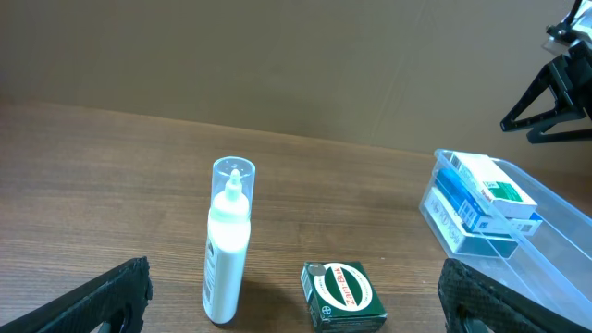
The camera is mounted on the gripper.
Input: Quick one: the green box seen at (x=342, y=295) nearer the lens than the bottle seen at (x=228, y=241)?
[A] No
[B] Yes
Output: A
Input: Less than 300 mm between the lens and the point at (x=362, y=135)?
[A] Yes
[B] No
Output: B
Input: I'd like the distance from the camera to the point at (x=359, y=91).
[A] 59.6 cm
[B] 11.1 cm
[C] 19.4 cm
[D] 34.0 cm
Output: A
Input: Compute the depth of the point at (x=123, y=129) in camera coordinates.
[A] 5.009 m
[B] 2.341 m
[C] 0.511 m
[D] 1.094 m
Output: C
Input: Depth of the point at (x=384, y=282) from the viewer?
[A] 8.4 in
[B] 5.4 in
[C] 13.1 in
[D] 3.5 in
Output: C
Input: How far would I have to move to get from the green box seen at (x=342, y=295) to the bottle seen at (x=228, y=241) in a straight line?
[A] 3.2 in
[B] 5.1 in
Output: B
